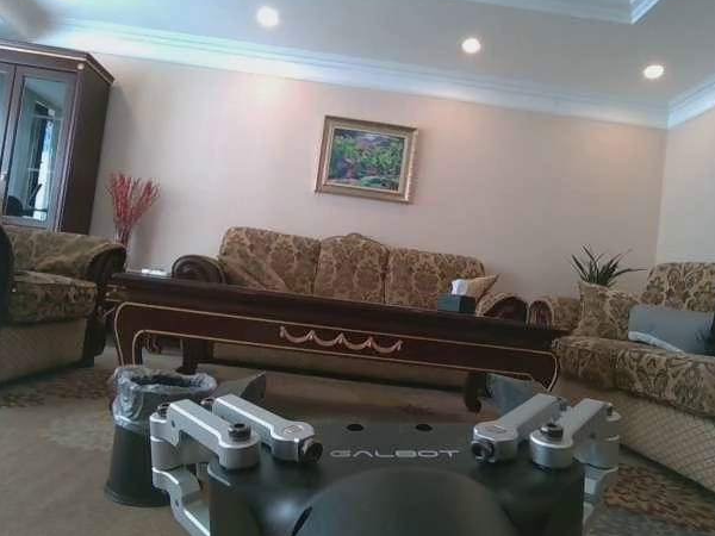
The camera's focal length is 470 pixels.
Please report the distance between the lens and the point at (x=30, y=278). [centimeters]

I'd estimate 183.1cm.

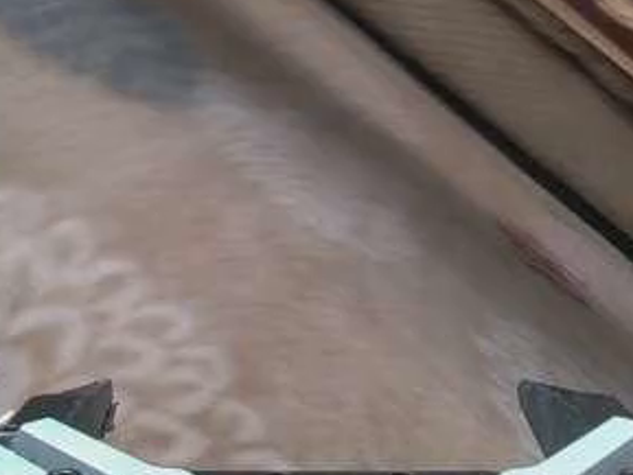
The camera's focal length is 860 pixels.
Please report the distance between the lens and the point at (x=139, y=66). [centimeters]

I'd estimate 91.7cm.

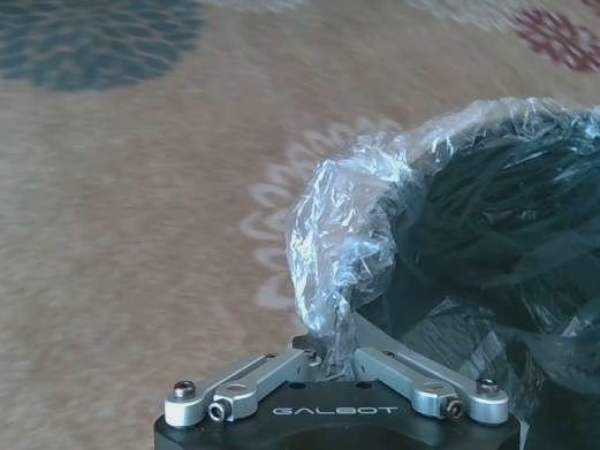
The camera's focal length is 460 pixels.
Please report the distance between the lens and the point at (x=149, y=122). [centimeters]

I'd estimate 63.7cm.

